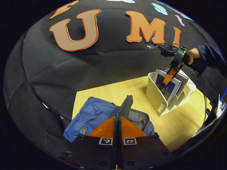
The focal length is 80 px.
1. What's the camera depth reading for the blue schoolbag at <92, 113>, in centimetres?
33.6
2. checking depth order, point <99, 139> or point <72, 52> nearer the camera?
point <99, 139>
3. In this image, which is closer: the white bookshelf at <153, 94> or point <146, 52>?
white bookshelf at <153, 94>
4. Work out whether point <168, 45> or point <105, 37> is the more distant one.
point <168, 45>
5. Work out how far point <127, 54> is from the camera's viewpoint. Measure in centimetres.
49.0
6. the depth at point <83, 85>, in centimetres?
63.5
